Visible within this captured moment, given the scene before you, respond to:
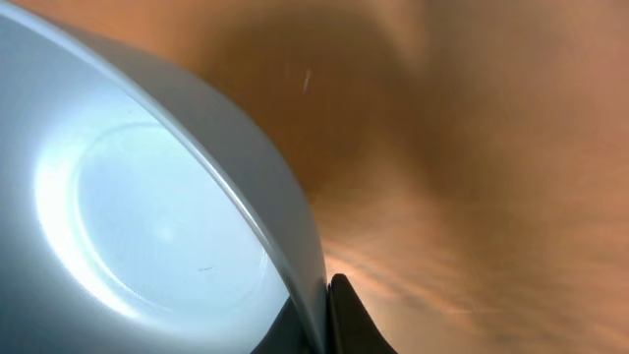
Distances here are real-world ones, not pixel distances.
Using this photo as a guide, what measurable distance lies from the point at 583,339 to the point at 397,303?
12.0 cm

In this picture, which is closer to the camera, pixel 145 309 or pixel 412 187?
pixel 145 309

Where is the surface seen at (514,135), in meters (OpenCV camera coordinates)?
(0.139, -0.030, 0.224)

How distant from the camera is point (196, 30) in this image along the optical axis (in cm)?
27.1

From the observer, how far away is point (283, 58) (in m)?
0.26

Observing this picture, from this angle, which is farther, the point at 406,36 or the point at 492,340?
the point at 406,36

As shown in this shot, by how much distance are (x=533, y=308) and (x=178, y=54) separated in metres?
0.33

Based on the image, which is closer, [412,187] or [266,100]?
[412,187]

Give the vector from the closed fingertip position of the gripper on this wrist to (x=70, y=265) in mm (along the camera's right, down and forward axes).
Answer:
(-110, 6, 47)

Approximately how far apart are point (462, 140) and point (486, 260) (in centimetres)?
8.6

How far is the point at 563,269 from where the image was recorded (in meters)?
0.21

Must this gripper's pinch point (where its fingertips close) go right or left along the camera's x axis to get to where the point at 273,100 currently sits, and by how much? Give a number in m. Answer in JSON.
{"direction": "left", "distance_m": 0.034}

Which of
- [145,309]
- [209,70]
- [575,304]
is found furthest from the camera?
[209,70]

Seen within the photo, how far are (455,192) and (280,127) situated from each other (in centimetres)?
13.9

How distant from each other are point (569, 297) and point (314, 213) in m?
0.18

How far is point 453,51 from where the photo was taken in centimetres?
23.6

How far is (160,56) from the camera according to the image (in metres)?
0.27

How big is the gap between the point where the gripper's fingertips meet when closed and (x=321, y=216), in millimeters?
146

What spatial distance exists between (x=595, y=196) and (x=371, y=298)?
6.56 inches

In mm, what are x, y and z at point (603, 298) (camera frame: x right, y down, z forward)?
(188, 79, 207)

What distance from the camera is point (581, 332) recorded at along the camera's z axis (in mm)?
208

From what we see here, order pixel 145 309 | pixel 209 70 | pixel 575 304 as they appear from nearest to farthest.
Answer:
pixel 145 309, pixel 575 304, pixel 209 70

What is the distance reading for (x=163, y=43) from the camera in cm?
27.5

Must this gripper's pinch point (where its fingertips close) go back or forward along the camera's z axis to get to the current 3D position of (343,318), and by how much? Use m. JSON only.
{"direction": "back", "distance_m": 0.028}

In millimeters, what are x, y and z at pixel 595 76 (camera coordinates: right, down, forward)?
(192, -70, 219)

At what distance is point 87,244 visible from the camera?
0.14 metres

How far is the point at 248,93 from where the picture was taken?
0.848 ft
